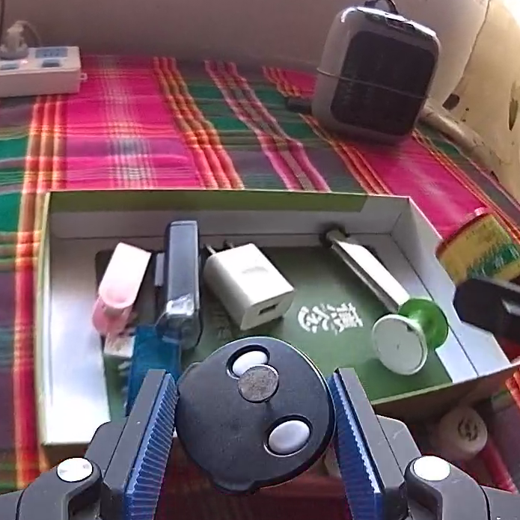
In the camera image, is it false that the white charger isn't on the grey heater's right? No.
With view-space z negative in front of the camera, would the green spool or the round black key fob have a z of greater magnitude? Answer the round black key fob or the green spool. The green spool.
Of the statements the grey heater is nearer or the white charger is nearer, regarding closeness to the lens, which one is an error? The grey heater is nearer.
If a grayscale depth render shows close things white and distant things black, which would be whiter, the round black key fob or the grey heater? The round black key fob.
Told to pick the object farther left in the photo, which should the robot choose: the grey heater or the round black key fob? The round black key fob.
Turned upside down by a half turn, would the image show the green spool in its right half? No.
